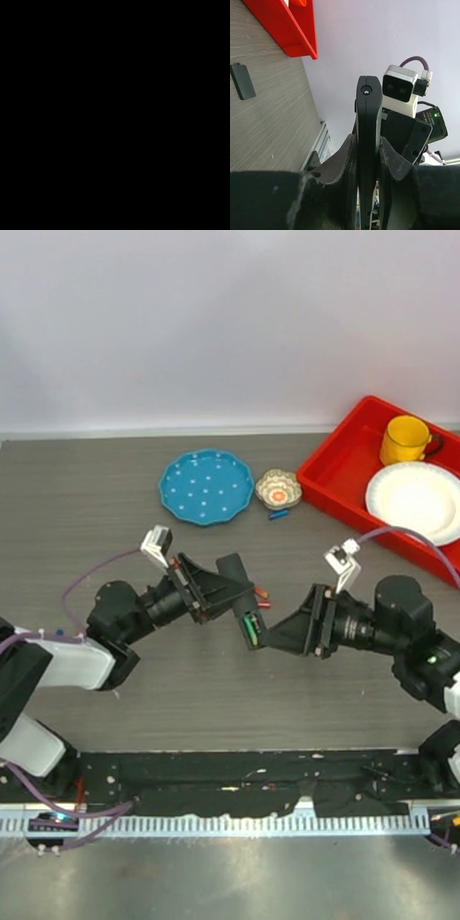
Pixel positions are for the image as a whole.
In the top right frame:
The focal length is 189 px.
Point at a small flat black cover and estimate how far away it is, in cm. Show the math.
Position in the image: (242, 81)
Endpoints: (235, 63), (249, 98)
Size in pixels = √((249 - 235)² + (98 - 63)²) = 38 px
Actual size ≈ 5.9 cm
Distance from the camera = focal length × actual size / size in pixels = 189 × 5.9 / 38 = 29.3 cm
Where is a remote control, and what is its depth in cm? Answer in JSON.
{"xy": [369, 115], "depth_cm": 9.6}
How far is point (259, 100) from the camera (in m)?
0.35
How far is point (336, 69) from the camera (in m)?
0.71
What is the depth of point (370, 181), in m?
0.12
